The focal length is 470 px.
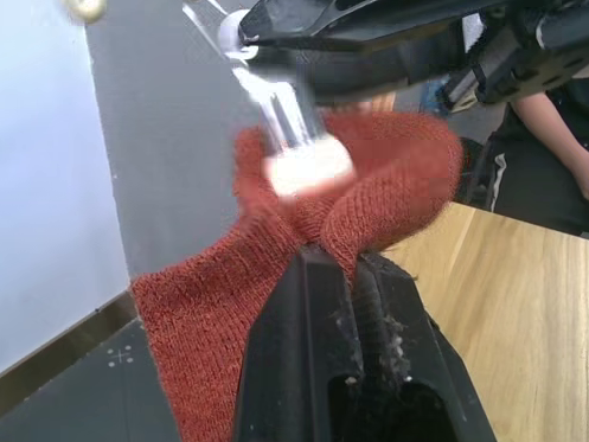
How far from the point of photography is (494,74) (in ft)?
0.44

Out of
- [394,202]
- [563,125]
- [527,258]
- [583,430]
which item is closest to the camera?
[394,202]

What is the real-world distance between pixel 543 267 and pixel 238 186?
411 millimetres

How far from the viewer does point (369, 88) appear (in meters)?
0.13

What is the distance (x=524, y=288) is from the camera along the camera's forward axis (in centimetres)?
41.4

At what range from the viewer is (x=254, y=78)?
0.12 metres

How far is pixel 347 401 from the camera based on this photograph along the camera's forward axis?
0.06 m

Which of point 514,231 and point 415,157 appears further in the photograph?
point 514,231

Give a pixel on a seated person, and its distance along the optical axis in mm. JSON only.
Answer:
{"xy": [581, 152], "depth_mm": 942}

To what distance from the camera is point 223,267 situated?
0.10 metres

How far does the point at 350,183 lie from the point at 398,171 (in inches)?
0.43

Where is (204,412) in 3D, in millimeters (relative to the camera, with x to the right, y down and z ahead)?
(-19, 41, 99)

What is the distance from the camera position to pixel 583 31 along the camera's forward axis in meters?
0.11

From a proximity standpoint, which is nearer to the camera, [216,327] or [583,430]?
[216,327]

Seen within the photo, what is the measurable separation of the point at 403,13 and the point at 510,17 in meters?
0.03

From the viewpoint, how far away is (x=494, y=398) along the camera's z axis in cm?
31.8

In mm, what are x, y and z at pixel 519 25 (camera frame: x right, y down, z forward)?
(54, -47, 114)

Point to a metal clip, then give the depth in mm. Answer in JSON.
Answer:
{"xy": [279, 110], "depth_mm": 118}

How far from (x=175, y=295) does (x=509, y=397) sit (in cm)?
29.5
